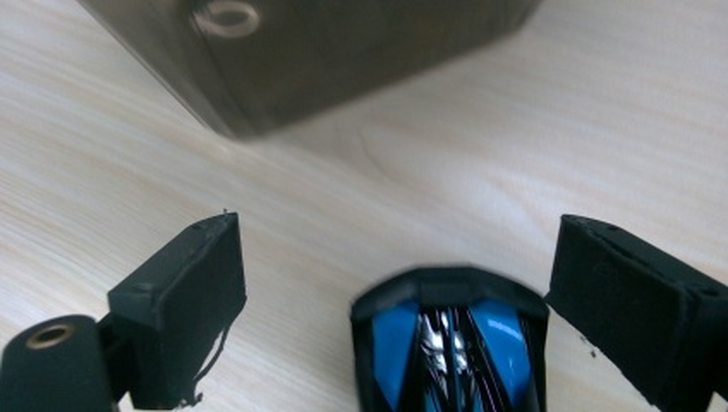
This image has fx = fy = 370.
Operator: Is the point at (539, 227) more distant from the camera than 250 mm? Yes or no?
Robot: No
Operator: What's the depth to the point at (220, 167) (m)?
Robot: Estimated at 0.187 m.
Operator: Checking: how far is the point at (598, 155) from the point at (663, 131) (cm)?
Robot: roughly 3.7 cm
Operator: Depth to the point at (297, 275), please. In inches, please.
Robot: It's 6.6 in away.
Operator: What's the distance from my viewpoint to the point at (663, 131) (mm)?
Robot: Somewhere near 185 mm.
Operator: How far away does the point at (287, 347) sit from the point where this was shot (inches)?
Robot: 6.1 in, roughly.
